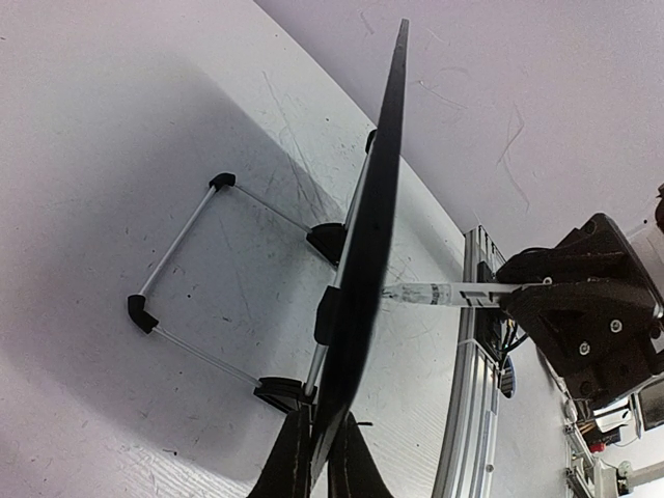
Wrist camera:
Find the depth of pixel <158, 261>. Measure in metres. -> approx. 0.225 m
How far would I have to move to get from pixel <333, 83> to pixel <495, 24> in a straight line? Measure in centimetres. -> approx. 30.2 cm
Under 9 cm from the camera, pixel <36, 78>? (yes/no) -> no
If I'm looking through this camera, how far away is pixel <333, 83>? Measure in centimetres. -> approx. 57.7 cm
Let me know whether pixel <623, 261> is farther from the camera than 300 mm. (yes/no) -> no
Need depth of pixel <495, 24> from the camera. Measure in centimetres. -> approx. 45.8 cm
